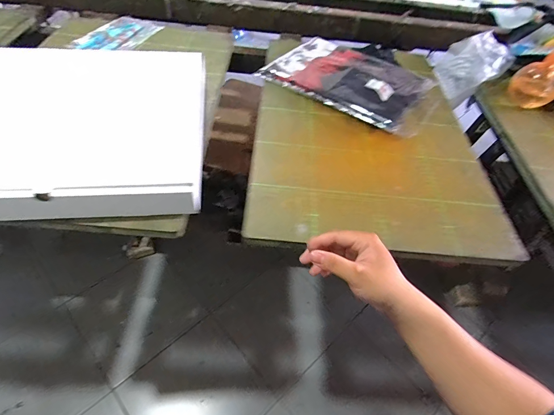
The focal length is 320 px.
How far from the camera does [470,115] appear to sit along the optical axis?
130.7 centimetres

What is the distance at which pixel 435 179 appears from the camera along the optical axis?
0.55 m

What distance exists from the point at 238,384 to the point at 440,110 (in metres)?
1.13

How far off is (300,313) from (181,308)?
47.7 centimetres

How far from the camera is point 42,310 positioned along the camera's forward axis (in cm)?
126.4

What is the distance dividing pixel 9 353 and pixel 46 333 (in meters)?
0.12

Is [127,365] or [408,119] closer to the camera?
[408,119]

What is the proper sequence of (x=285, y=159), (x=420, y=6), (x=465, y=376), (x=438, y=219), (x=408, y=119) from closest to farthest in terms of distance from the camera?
(x=465, y=376), (x=438, y=219), (x=285, y=159), (x=408, y=119), (x=420, y=6)

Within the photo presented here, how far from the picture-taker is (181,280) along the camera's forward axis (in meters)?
1.36

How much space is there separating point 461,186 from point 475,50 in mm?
510

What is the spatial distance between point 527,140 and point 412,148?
291 mm

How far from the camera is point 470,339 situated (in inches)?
13.44

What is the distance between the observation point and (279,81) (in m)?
0.71

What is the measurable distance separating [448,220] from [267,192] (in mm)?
280

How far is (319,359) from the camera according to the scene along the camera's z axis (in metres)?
1.23

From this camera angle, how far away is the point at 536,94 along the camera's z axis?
0.73 m

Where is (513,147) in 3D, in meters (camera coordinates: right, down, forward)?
(0.485, -0.124, 0.663)

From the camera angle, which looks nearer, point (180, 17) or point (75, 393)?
point (180, 17)

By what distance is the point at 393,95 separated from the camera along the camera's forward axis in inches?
26.10

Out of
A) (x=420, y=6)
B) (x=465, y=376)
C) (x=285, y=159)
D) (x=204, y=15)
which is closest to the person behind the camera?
(x=465, y=376)

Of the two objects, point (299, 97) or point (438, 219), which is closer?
point (438, 219)

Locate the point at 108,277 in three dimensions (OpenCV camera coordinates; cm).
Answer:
(-72.6, 30.3, 139.8)

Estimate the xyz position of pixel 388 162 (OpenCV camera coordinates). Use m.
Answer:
(0.192, -0.077, 0.558)
